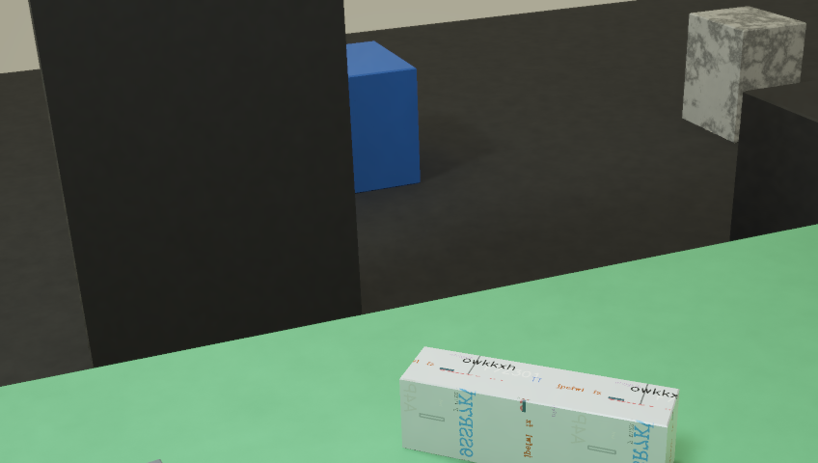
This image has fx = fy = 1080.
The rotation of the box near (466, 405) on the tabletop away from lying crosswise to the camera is 22 deg.
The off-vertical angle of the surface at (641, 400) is 90 deg.
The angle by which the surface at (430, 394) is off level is 90 deg.
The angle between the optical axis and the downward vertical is 67 deg.
